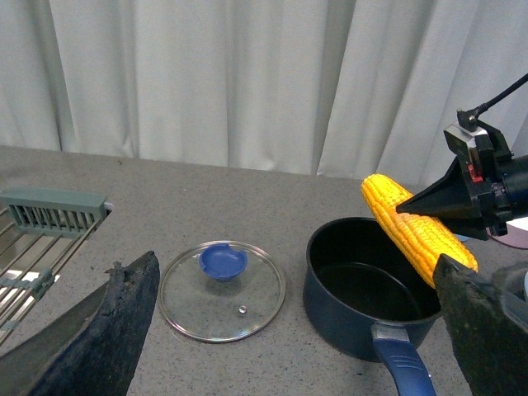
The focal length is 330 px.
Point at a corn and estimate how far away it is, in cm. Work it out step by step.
Pixel: (422, 238)
Endpoints: (397, 246), (428, 217)
Apparent size = sqrt((428 - 397)**2 + (246 - 217)**2) = 42 px
True size ~ 3.9 cm
Depth = focal length * true size / apparent size = 330 * 3.9 / 42 = 30.6 cm
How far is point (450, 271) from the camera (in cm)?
9.1
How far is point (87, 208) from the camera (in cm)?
58.7
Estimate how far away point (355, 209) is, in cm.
63.0
